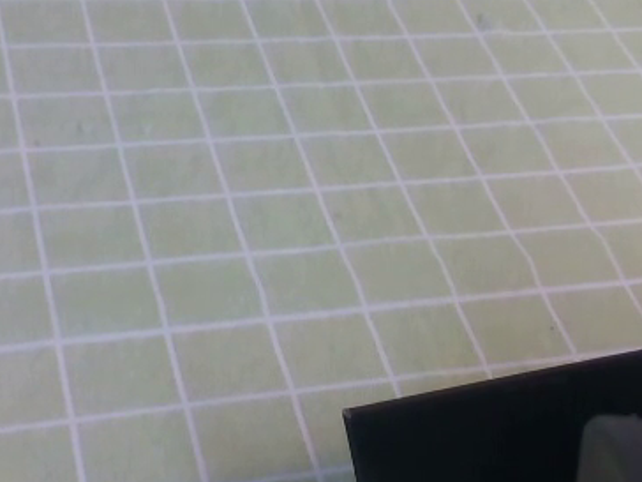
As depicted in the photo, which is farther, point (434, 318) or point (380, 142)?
point (380, 142)

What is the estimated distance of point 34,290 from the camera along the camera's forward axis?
18.69 inches

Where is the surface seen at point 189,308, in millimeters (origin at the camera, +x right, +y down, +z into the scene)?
(-60, 31, 484)

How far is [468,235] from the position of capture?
0.547 meters

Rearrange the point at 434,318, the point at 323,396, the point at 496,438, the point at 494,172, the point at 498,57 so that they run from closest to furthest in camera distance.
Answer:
the point at 496,438, the point at 323,396, the point at 434,318, the point at 494,172, the point at 498,57

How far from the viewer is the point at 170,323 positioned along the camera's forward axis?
18.74 inches

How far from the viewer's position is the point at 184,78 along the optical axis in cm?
59.1

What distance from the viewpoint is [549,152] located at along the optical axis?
0.600m

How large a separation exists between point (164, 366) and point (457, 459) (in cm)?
15.5

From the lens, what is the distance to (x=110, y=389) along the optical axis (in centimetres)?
44.6

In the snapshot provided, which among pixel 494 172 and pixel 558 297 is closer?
pixel 558 297

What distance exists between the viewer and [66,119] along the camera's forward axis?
0.552m

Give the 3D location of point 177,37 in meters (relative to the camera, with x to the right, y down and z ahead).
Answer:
(-0.083, -0.117, 0.614)

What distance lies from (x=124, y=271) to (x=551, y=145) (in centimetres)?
25.5

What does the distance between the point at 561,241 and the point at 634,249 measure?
3.8cm

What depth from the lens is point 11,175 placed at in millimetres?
518

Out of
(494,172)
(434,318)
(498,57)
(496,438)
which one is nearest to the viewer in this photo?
(496,438)

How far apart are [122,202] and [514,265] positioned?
197 mm

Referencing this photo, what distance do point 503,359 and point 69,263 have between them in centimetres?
20.6

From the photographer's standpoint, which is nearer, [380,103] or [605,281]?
[605,281]

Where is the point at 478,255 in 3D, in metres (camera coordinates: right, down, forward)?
(0.079, 0.007, 0.539)

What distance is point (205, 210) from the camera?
1.727ft

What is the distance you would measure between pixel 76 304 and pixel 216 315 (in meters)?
0.063
